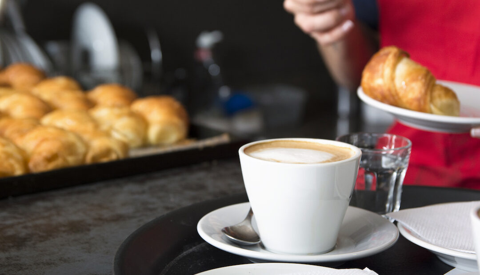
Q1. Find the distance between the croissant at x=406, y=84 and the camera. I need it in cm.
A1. Approximately 82.7 cm

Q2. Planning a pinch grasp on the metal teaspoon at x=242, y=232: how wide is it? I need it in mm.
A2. Approximately 30 mm

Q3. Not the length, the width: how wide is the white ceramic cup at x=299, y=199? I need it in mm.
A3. Approximately 89 mm

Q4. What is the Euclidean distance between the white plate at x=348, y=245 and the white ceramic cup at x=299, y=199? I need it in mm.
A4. Approximately 60 mm

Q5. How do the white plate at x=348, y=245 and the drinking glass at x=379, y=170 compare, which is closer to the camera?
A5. The white plate

